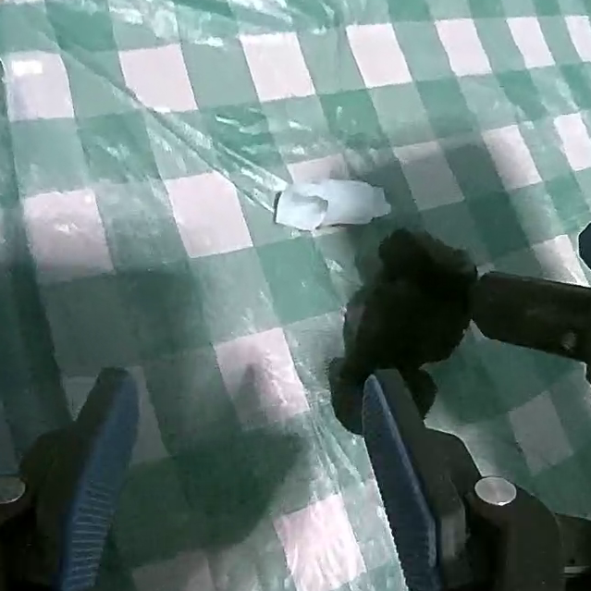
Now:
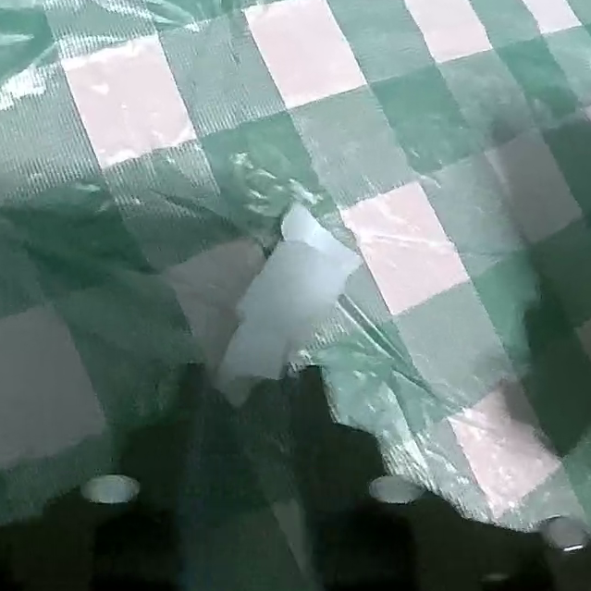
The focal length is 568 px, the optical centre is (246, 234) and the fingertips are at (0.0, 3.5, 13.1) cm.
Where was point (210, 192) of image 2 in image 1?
[321, 126]
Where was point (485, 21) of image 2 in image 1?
[489, 55]
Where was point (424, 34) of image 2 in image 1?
[450, 57]
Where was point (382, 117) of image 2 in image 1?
[420, 101]
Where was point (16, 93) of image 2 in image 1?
[212, 49]
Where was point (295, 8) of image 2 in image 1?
[374, 30]
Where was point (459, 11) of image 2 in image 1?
[473, 46]
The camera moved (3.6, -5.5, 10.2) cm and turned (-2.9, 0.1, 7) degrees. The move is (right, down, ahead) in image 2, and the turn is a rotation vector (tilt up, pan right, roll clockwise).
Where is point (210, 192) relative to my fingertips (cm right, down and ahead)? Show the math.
In image 1: (321, 126)
Lens distortion: small
Without the rotation = (321, 126) rotated by (2.9, -0.1, -7) degrees = (305, 88)
Shift in y = 88 - 192 = -104 px
Pixels from centre = 88 - 234 = -146 px
Depth = (focal length * move down - pixels from centre * move ahead) / shift = (568 * (-5.5) - (-146) * 10.2) / (-104) = (-3124 - (-1489.2)) / (-104) = -1634.8 / (-104) = 15.7 cm
Right of the camera = (x - centre x) * depth / focal length = (210 - 246) * 15.7 / 568 = -1.0 cm
Down from the camera = (y - centre y) * depth / focal length = (192 - 234) * 15.7 / 568 = -1.2 cm
From the fingertips = (right, down, depth) - fingertips = (-1.0, -1.2, 15.7) - (0.0, 3.5, 13.1) = (-1.0, -4.7, 2.6) cm
Is that point where the fingertips would close? no
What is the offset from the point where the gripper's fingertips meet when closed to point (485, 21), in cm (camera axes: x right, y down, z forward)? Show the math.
In image 1: (489, 55)
Lens distortion: too large to triangulate
Depth: about 18.9 cm
Right of the camera: about 8.9 cm
Down from the camera: about -8.0 cm
From the fingertips = (right, down, depth) - fingertips = (8.9, -8.0, 18.9) - (0.0, 3.5, 13.1) = (8.9, -11.5, 5.8) cm
Is that point where the fingertips would close? no
